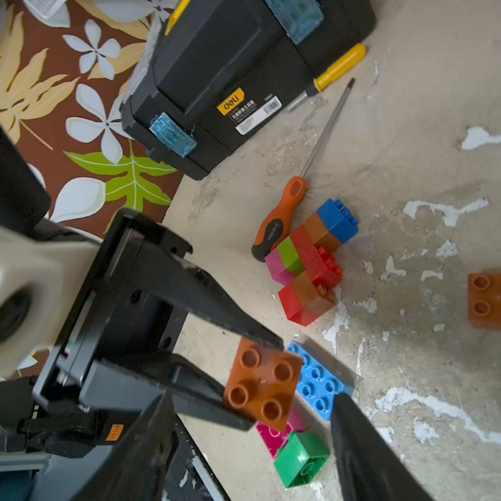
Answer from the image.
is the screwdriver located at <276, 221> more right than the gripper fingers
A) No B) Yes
B
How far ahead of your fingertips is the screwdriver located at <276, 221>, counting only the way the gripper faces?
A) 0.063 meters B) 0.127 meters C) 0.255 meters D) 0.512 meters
C
